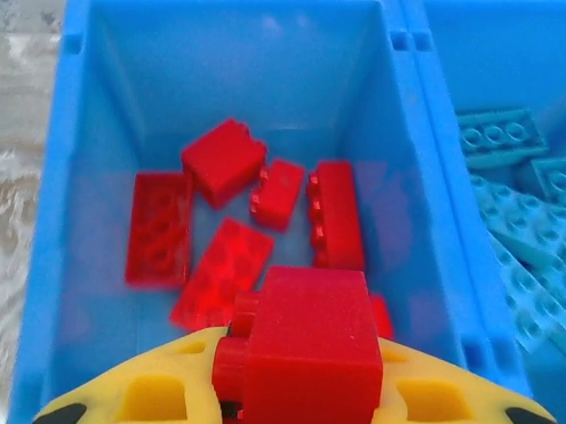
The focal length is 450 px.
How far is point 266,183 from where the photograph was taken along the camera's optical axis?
0.841 feet

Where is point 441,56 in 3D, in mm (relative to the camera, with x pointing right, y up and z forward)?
(88, 87, 244)

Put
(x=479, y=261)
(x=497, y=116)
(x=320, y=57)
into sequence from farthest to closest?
(x=497, y=116)
(x=320, y=57)
(x=479, y=261)

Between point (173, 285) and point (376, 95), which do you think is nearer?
point (376, 95)

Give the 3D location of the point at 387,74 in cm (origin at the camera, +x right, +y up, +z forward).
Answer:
(4.8, 6.3, 20.2)

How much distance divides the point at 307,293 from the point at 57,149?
0.442 feet

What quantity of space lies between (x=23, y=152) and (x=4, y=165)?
0.044ft

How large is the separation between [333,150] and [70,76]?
0.169m

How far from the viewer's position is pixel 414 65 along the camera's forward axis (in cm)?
19.4

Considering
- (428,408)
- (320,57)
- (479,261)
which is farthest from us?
(320,57)

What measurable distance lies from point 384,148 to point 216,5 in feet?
0.335

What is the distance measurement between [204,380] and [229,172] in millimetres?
189

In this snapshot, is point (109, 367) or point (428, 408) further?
point (109, 367)

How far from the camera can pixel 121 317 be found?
0.736 ft

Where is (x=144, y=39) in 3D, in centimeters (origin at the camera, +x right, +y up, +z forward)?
(-6.8, 8.5, 21.6)

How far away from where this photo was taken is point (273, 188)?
0.255 metres

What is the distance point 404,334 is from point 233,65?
0.524 feet

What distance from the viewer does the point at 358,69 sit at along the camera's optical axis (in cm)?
24.0

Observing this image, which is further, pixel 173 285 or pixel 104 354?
pixel 173 285

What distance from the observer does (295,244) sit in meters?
0.272

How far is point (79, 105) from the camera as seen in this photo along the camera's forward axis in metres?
0.175

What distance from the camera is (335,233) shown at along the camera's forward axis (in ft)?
0.813

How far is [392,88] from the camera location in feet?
0.639
